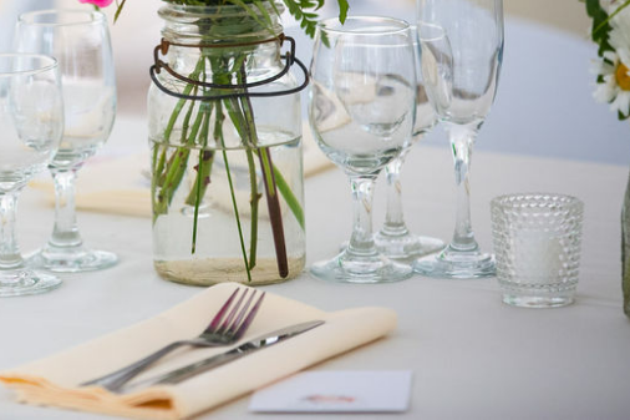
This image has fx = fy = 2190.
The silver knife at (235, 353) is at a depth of 1.25m.
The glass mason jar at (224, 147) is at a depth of 1.37m.
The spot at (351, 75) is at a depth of 1.34m.
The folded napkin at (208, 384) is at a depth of 1.20m.
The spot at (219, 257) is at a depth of 1.38m.
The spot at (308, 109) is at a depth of 1.37m.
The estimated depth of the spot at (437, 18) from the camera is 1.41m.
